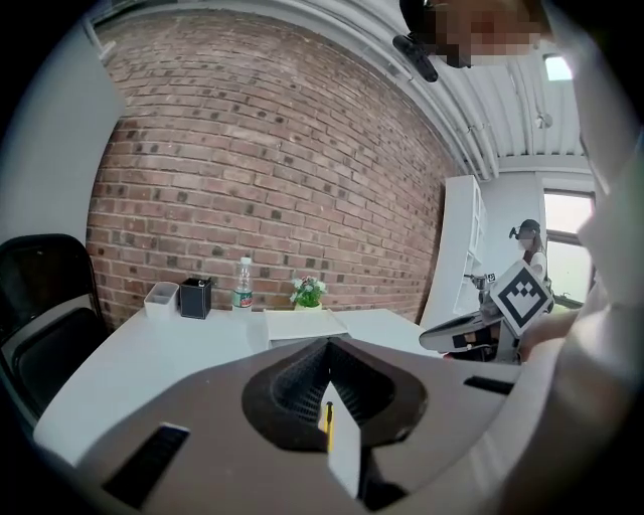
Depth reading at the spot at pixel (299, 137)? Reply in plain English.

Seen from the camera, the spot at pixel (299, 137) lies at a depth of 55.3 cm.

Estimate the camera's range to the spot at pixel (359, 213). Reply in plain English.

As far as I can tell, the spot at pixel (359, 213) is 75.1 cm from the camera.

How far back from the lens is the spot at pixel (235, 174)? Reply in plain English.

Seen from the camera, the spot at pixel (235, 174) lies at a depth of 47.7 cm.

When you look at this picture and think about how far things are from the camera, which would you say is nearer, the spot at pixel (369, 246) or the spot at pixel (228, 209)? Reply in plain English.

Comparing how far the spot at pixel (369, 246) and the spot at pixel (228, 209) are from the camera, the nearer is the spot at pixel (228, 209).

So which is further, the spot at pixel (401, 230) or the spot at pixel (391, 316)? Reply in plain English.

Measured from the camera, the farther of the spot at pixel (401, 230) and the spot at pixel (391, 316) is the spot at pixel (401, 230).

